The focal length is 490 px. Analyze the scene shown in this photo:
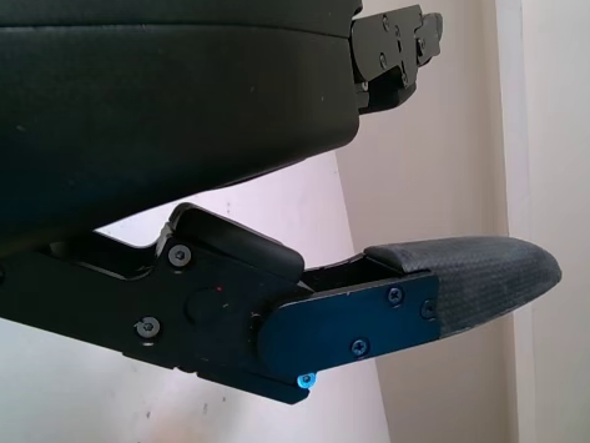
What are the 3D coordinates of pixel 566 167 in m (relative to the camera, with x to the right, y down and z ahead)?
(0.360, -0.071, 0.633)

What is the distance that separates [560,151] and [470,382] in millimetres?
375

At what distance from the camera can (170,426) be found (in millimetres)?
249

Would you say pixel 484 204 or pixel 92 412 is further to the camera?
pixel 484 204

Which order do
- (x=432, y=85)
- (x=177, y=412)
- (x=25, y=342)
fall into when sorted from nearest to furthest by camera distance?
1. (x=25, y=342)
2. (x=177, y=412)
3. (x=432, y=85)

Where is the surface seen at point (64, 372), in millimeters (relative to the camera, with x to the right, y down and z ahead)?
(-91, 60, 193)

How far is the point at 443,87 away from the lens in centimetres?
63.4

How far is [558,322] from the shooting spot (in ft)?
2.30

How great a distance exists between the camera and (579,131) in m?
0.62

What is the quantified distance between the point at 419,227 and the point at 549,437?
16.80 inches

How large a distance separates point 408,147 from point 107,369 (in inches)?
21.20

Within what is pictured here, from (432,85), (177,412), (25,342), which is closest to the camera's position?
(25,342)

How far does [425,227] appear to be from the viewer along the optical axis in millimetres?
700

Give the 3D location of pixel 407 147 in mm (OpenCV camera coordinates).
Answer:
(154, -100, 670)

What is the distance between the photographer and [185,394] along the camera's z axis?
26.9cm

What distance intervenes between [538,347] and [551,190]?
24.8 cm

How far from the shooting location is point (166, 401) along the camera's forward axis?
251mm

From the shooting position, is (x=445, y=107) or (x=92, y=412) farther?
(x=445, y=107)

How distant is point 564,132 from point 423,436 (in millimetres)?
529

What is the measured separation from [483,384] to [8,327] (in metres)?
0.73

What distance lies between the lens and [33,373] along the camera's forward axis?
0.589 feet

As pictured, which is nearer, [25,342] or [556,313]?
[25,342]

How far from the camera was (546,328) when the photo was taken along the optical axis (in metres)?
0.71
